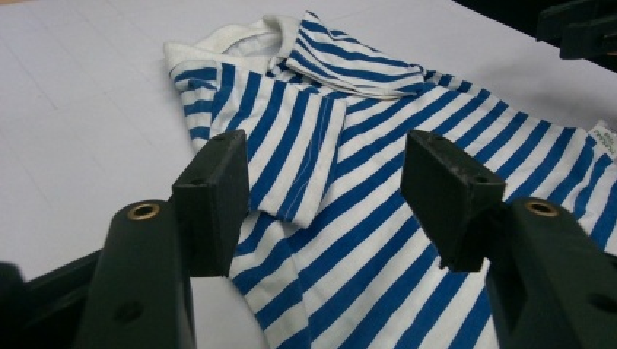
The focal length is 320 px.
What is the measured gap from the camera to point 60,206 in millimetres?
161

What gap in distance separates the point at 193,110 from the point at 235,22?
15.6cm

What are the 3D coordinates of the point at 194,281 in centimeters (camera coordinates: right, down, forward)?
(-5.3, 5.0, 14.7)

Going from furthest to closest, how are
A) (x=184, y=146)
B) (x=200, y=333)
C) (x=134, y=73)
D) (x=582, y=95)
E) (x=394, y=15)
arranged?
(x=394, y=15) → (x=582, y=95) → (x=134, y=73) → (x=184, y=146) → (x=200, y=333)

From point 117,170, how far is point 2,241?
0.190 ft

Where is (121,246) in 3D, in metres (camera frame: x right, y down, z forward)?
(-0.038, 0.015, 0.064)

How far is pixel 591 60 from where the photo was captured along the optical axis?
1.222ft

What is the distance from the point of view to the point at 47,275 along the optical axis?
2.52 inches

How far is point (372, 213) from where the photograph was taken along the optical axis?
0.186 meters

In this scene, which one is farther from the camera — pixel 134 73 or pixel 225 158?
pixel 134 73

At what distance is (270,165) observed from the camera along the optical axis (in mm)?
188

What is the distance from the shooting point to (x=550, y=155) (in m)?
0.246

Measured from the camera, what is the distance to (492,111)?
0.899 ft

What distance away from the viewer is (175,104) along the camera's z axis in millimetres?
223

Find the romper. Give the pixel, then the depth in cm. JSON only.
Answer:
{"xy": [409, 241], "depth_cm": 17.2}

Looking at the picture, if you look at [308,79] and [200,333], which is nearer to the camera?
[200,333]

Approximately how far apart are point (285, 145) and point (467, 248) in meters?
0.142

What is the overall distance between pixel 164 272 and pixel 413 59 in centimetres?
32.3
